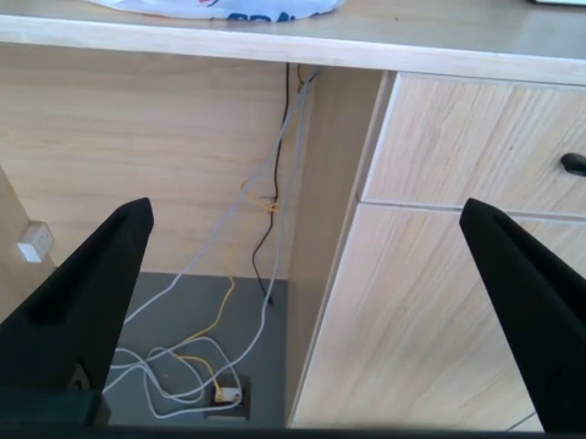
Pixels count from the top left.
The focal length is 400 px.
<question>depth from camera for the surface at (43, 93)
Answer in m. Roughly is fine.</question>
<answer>Around 0.82 metres</answer>
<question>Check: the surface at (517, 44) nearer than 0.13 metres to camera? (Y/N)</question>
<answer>N</answer>
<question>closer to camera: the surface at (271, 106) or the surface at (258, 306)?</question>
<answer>The surface at (271, 106)</answer>
